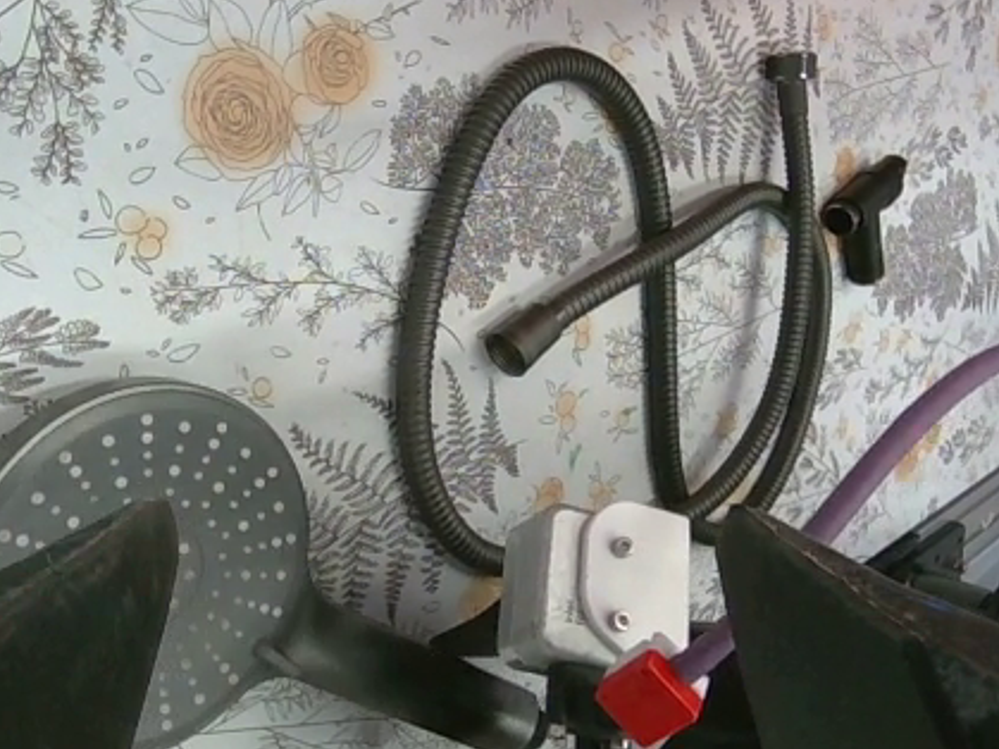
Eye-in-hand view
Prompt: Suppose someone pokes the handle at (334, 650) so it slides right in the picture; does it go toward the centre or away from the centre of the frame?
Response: toward the centre

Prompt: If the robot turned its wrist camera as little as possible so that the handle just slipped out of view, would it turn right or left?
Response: right

